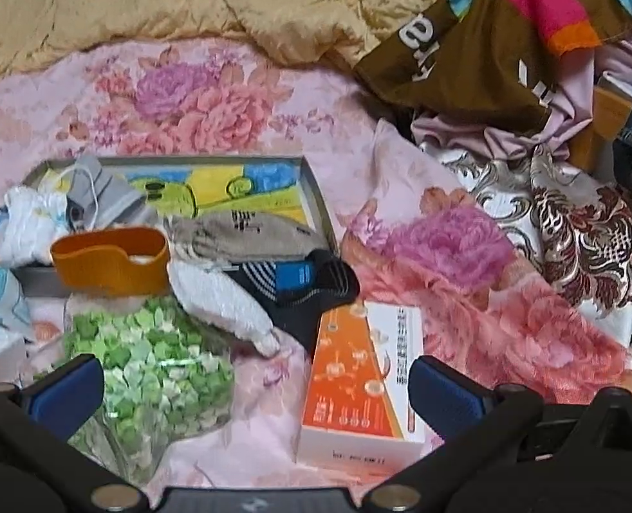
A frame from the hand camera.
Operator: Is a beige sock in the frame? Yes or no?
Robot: Yes
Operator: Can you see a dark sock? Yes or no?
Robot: Yes
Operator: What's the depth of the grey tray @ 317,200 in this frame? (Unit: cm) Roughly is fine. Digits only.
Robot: 53
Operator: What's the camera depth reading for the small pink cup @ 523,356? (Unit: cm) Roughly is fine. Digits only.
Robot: Not in frame
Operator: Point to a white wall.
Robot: White wall not visible
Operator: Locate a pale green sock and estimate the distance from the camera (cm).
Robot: No pale green sock visible
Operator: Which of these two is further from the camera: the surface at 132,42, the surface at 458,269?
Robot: surface at 132,42
